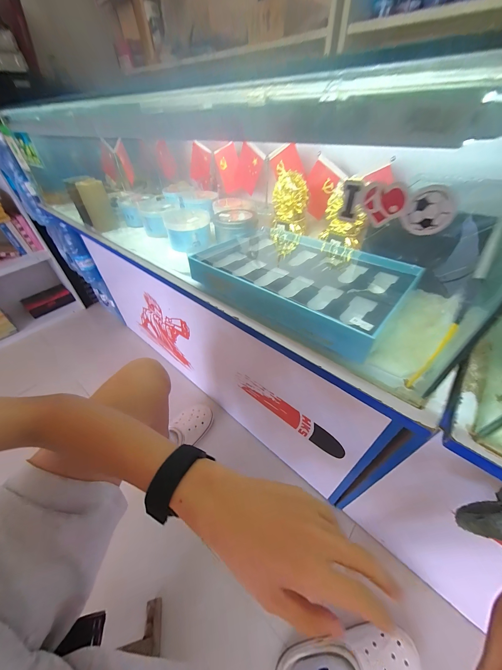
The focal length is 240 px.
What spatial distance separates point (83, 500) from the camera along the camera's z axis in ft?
1.046

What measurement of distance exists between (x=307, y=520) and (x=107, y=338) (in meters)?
1.503

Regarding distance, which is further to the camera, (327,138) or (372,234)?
(372,234)

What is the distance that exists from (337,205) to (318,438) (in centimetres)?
48.6

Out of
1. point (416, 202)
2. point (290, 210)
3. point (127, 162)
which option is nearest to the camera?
point (416, 202)

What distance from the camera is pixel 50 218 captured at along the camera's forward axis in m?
0.874

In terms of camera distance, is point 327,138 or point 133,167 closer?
point 327,138

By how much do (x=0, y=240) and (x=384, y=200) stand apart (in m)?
1.604

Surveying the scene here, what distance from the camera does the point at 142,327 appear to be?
1090 mm

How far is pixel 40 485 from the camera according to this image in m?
0.303

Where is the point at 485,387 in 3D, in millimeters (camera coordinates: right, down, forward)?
(242, 54, 243)

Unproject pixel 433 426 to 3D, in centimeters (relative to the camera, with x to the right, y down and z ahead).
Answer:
(16.8, 8.4, 21.7)

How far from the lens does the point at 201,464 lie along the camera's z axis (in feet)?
0.748

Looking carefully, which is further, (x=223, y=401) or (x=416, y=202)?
(x=223, y=401)

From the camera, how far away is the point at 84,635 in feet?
1.075

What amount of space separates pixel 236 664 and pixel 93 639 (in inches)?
16.33

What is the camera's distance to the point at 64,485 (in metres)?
0.310

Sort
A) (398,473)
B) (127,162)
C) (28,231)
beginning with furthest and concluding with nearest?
(28,231), (127,162), (398,473)

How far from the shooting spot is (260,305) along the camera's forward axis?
319 mm

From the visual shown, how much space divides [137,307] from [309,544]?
3.883 ft

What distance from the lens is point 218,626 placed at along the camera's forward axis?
1.903 ft

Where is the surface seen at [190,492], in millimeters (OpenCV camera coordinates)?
(-53, 139, 208)

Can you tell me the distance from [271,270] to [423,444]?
335 millimetres
